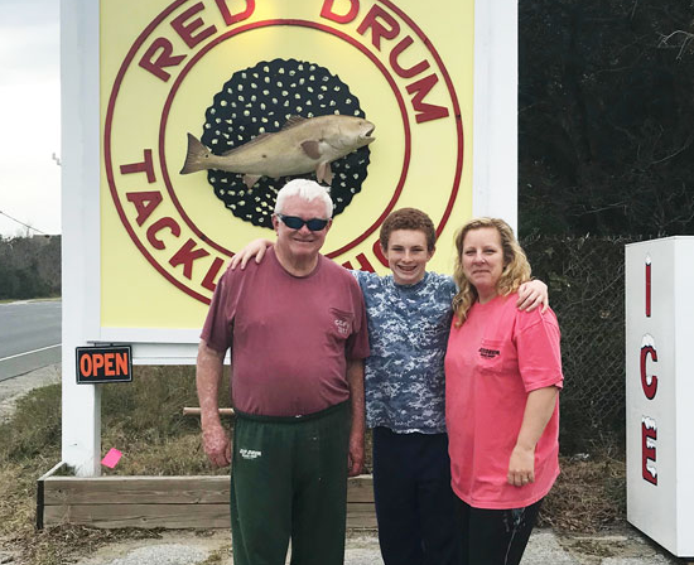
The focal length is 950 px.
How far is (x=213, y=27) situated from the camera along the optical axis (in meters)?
5.62

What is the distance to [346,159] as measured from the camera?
5.64 m

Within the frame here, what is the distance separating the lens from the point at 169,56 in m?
5.60

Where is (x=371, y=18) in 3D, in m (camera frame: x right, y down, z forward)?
(0.14, -1.55, 5.65)

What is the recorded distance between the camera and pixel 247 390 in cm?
331

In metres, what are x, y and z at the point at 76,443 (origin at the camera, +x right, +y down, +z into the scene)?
(-1.59, 0.95, 5.55)

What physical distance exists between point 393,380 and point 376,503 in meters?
0.46

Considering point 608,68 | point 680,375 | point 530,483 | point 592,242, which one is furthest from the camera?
point 608,68

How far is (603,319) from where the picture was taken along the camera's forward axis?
23.3 feet

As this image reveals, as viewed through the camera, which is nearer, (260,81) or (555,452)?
(555,452)

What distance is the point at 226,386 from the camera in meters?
9.02

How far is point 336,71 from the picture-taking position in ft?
18.5

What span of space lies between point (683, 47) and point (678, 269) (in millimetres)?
4113

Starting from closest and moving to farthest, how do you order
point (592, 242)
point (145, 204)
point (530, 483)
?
point (530, 483) → point (145, 204) → point (592, 242)

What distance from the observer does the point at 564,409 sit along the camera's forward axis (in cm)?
714

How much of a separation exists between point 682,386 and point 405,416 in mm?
1950

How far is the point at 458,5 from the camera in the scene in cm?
569

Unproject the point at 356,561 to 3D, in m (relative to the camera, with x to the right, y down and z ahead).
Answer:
(0.05, 1.42, 4.81)

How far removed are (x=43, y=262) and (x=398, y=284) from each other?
77.8 m

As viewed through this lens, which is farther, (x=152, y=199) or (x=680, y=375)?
(x=152, y=199)

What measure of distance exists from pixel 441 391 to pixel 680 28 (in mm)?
7007

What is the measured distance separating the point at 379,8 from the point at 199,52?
1079 millimetres

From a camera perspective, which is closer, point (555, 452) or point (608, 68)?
point (555, 452)
